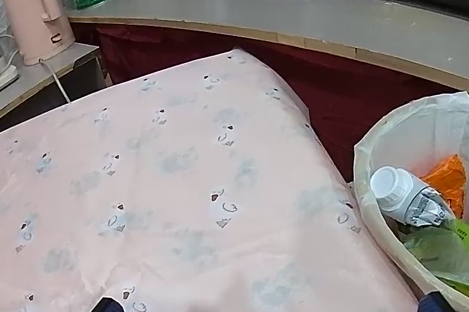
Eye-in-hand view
Swiping on a touchscreen showing this image from the white bottle seen at [406, 200] straight over to the kettle, would the swipe go right or left? Left.
After the kettle and the white bottle seen at [406, 200] trade places, the white bottle seen at [406, 200] ends up on which side of where it started in the image, left or right? Left.
With pixel rows counted downward from the top edge, which has the smaller row number, the white bottle seen at [406, 200] or the kettle? The kettle.
